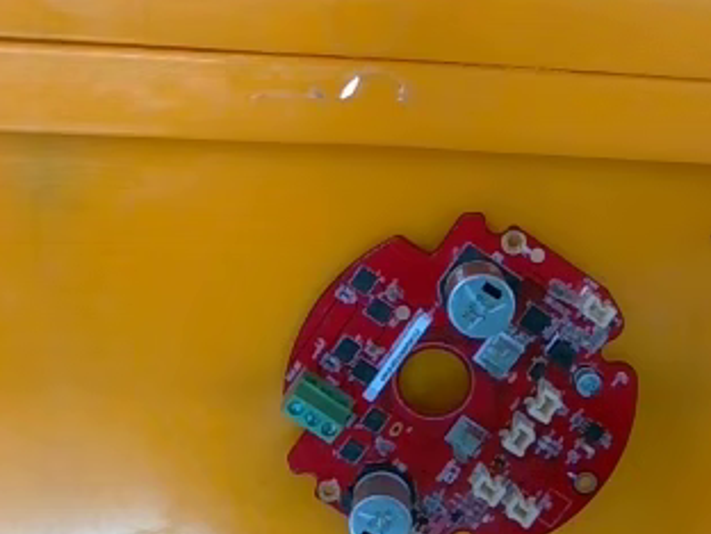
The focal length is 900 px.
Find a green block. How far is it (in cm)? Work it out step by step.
Pixel: (320, 407)
Opposite edges: (292, 388), (345, 424)
Size in the image = sqrt((345 - 292)**2 + (424 - 388)**2) = 64 px
True size ~ 1.6 cm
Distance = focal length * true size / size in the image = 900 * 1.6 / 64 = 22.5 cm
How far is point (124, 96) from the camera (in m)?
0.151
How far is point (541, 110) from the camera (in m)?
0.158
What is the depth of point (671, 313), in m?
0.245
